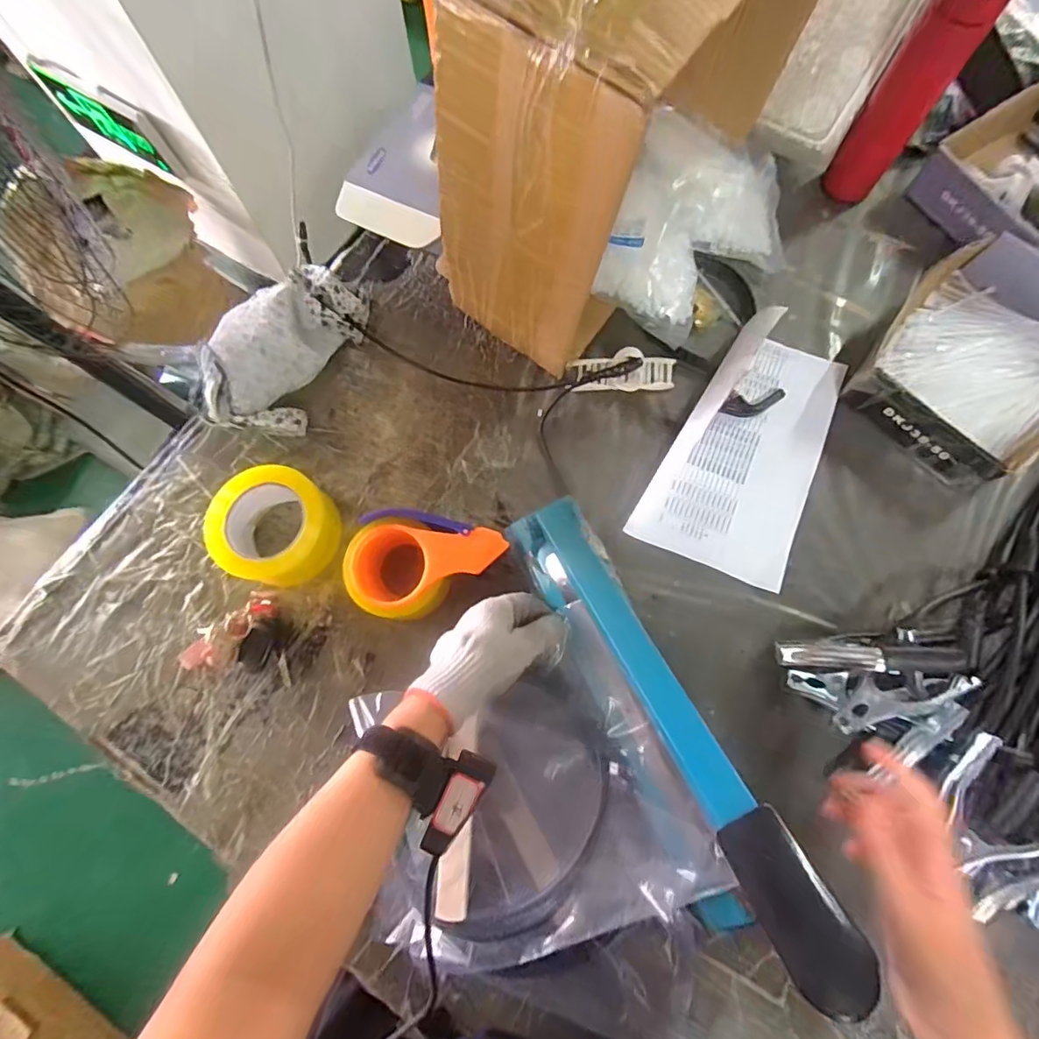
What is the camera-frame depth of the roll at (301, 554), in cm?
55.3
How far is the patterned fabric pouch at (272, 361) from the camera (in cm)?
61.3
